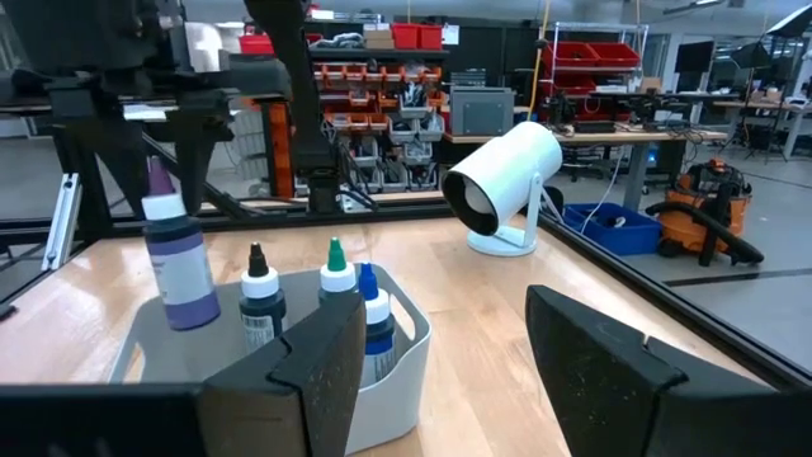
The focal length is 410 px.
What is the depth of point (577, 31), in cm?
446.6
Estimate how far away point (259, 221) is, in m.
0.689
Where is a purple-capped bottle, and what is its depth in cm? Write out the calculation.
Position in the image: (173, 234)
Edge pixels: (153, 156), (196, 326)
Span in pixels = √((196 - 153)² + (326 - 156)²) = 175 px
Actual span ≈ 12.4 cm
Depth = focal length × actual span / span in pixels = 410 × 12.4 / 175 = 29.1 cm
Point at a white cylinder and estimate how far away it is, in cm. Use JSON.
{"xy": [523, 152], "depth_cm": 56.1}
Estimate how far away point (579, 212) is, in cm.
281.4
